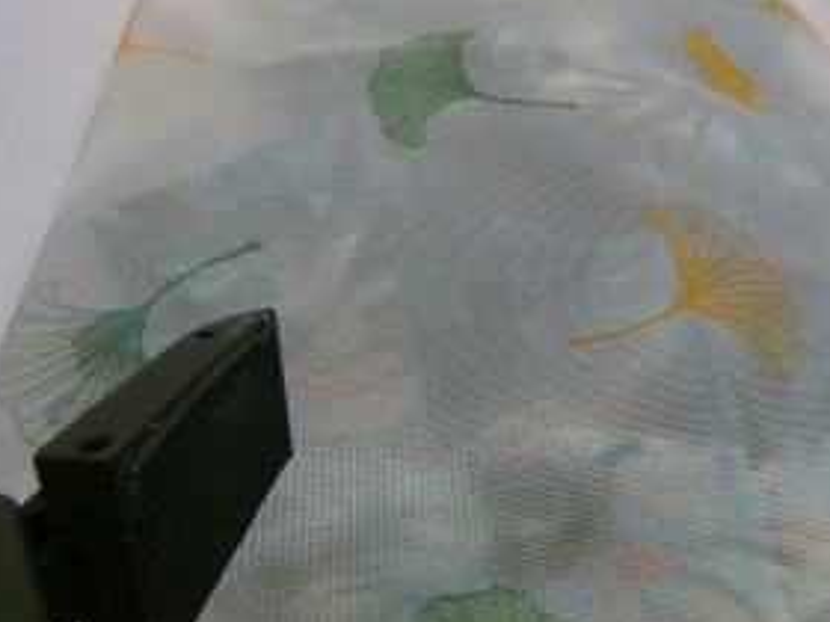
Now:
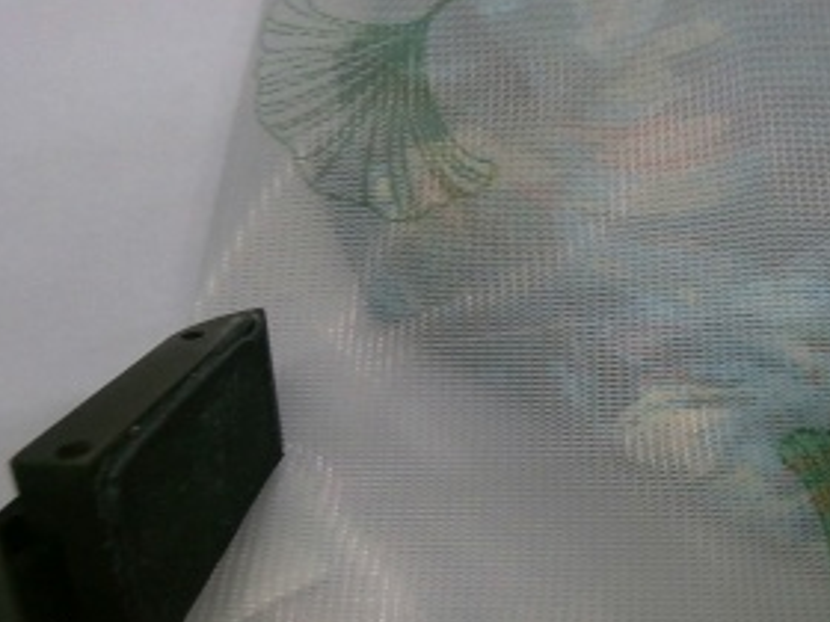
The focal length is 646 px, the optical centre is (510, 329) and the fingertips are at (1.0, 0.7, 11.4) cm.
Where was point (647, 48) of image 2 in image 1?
[340, 305]
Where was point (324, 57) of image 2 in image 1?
[59, 340]
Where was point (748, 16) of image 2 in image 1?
[411, 276]
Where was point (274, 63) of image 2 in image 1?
[17, 346]
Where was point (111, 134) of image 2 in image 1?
out of view
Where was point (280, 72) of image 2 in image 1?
[20, 354]
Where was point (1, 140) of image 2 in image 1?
out of view
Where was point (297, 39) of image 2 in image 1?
[40, 326]
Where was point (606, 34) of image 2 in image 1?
[305, 297]
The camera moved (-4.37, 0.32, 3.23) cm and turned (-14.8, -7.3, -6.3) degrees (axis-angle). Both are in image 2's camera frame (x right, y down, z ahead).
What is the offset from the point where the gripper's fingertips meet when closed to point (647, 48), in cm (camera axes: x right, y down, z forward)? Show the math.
In image 1: (340, 305)
Lens distortion: small
Corrected for the turn = (340, 305) rotated by (14.8, 7.3, 6.3) degrees = (433, 121)
Parallax in x = 433 - 647 = -214 px
Pixels from centre = 433 - 510 = -77 px
Depth = (focal length * move right - pixels from centre * move ahead) / parallax = (646 * (-4.37) - (-77) * 3.23) / (-214) = (-2823.02 - (-248.71)) / (-214) = -2574.31 / (-214) = 12.0 cm
Right of the camera = (x - centre x) * depth / focal length = (647 - 510) * 12.0 / 646 = 2.5 cm
Down from the camera = (y - centre y) * depth / focal length = (48 - 329) * 12.0 / 646 = -5.2 cm
Offset = (right, down, depth) - fingertips = (2.5, -5.2, 12.0) - (1.0, 0.7, 11.4) = (1.5, -5.9, 0.6) cm
Would closing now pinch that exact spot? no
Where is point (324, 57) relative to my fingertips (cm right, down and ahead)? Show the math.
In image 1: (59, 340)
Lens distortion: small
Corrected for the turn = (59, 340) rotated by (14.8, 7.3, 6.3) degrees = (168, 132)
Parallax in x = 168 - 324 = -156 px
Pixels from centre = 168 - 510 = -342 px
Depth = (focal length * move right - pixels from centre * move ahead) / parallax = (646 * (-4.37) - (-342) * 3.23) / (-156) = (-2823.02 - (-1104.66)) / (-156) = -1718.36 / (-156) = 11.0 cm
Right of the camera = (x - centre x) * depth / focal length = (324 - 510) * 11.0 / 646 = -3.2 cm
Down from the camera = (y - centre y) * depth / focal length = (57 - 329) * 11.0 / 646 = -4.6 cm
Offset = (right, down, depth) - fingertips = (-3.2, -4.6, 11.0) - (1.0, 0.7, 11.4) = (-4.2, -5.3, -0.4) cm
Would closing now pinch that exact spot? no
